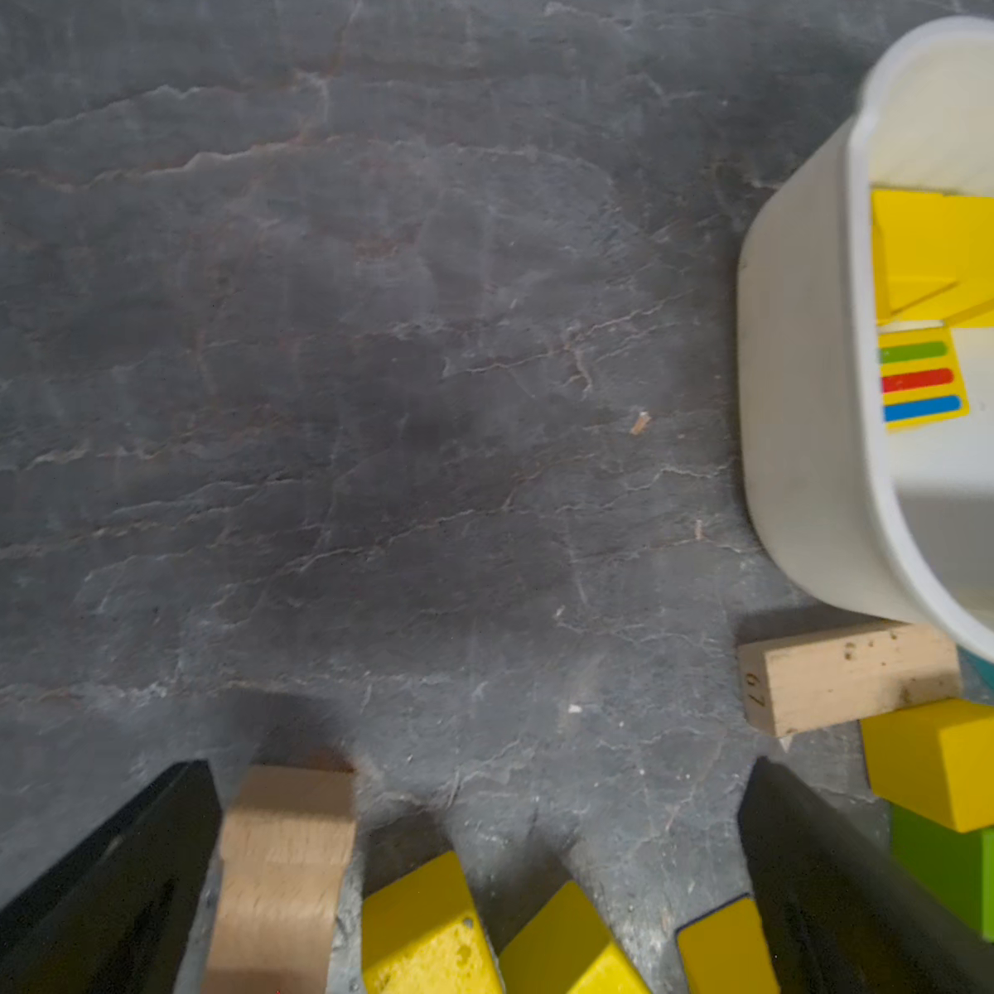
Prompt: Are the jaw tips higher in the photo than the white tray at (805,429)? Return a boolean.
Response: False.

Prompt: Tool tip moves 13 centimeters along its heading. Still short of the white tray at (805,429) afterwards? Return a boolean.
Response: false

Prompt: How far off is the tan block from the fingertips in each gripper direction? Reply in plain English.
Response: 4.2 centimeters to the left, 4.0 centimeters down and 1.4 centimeters forward from the fingertips.

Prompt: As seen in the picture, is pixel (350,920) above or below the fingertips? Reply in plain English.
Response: In the picture, pixel (350,920) is below the fingertips.

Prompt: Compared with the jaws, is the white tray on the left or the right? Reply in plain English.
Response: Pretty sure it's right.

